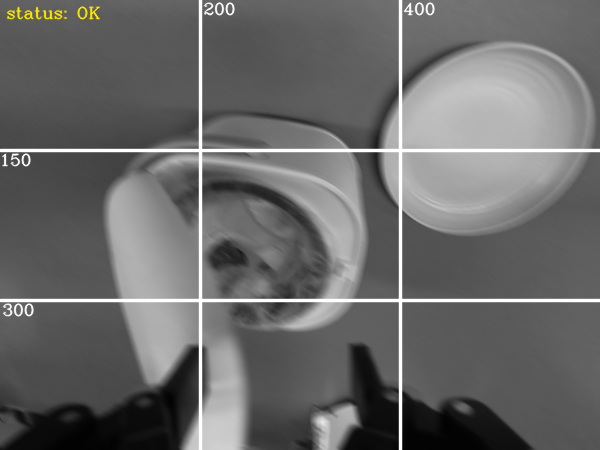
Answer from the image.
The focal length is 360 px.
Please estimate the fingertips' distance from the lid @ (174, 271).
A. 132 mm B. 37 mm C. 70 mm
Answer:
C. 70 mm
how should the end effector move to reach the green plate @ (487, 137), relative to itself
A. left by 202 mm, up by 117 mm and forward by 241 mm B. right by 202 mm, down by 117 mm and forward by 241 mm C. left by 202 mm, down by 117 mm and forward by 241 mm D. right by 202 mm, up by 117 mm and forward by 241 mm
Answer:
D. right by 202 mm, up by 117 mm and forward by 241 mm
